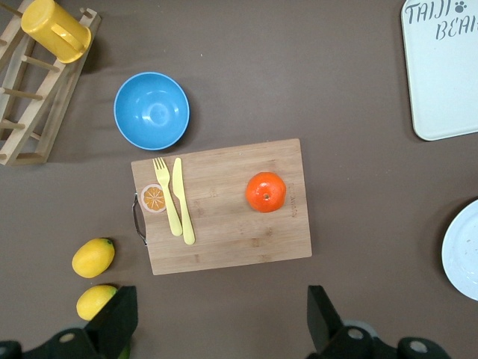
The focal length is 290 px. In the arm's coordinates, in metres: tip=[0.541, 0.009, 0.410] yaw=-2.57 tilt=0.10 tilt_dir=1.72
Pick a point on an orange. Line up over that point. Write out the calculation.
Orange: pixel (266, 187)
Going straight down, the gripper lands at: (244, 177)
Gap right in the picture: about 0.039 m
Gap up in the picture: about -0.007 m
Picture right, in the arm's axes = (cos(yaw), sin(yaw)) = (cos(-2.57), sin(-2.57)) = (-0.841, -0.541)
Picture up, in the arm's axes = (-sin(yaw), cos(yaw)) = (0.541, -0.841)
Move = gap right * picture right + gap up * picture up = 0.039 * (-0.841, -0.541) + (-0.007) * (0.541, -0.841) = (-0.037, -0.015) m
New position = tip + move = (0.541, 0.009) + (-0.037, -0.015) = (0.504, -0.006) m
Length of the move = sqrt((-0.037)^2 + (-0.015)^2) = 0.040 m
Already lined up (within 0.02 m)? 0.040 >= 0.02, so no
